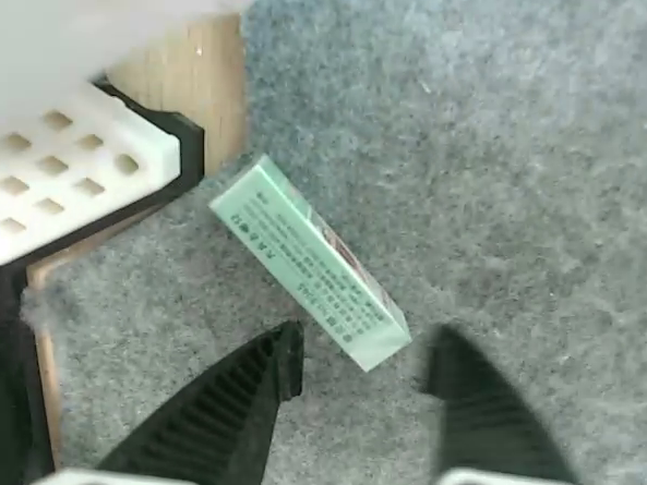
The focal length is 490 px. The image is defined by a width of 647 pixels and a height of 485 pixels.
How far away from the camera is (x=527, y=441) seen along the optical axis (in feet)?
0.276

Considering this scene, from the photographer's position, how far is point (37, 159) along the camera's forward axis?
0.107 metres

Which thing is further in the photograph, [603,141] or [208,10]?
[603,141]

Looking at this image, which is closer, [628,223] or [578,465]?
[628,223]

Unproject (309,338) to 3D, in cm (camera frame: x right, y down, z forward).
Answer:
(-0.4, 2.8, 14.3)

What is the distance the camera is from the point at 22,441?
153mm

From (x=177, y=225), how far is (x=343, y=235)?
43 millimetres

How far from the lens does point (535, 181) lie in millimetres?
126

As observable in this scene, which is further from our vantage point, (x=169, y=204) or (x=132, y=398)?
(x=132, y=398)

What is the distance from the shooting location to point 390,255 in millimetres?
133

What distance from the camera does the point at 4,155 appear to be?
0.106 m

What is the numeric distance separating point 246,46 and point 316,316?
6.6 centimetres

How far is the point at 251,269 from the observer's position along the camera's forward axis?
134 millimetres

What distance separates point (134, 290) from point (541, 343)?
117mm

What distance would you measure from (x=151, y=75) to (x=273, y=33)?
1.29 inches

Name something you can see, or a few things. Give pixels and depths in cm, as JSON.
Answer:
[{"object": "green box", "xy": [306, 261], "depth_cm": 11.7}]

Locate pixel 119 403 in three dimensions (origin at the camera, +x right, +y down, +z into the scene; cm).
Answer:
(-6.2, 4.9, 15.1)

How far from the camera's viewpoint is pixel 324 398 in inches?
5.94
